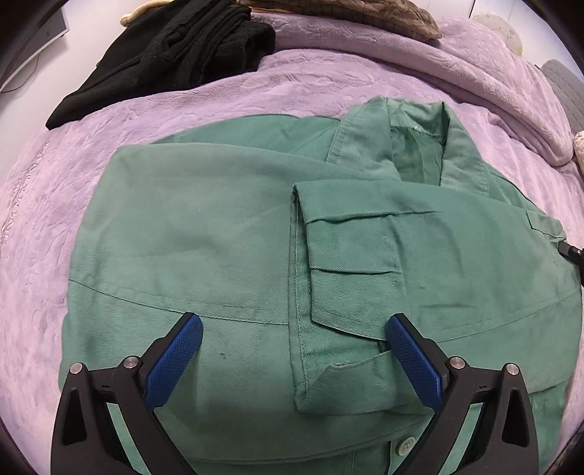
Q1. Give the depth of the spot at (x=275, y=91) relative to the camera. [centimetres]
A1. It's about 19.2 centimetres away.

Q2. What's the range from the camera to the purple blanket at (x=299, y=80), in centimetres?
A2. About 20.3 centimetres from the camera.

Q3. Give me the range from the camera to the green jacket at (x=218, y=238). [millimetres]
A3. 130 millimetres from the camera.

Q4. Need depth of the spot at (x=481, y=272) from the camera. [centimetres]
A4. Close to 12.6 centimetres.

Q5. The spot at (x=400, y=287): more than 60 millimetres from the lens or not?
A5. yes

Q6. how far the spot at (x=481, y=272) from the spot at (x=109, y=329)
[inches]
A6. 10.5 inches

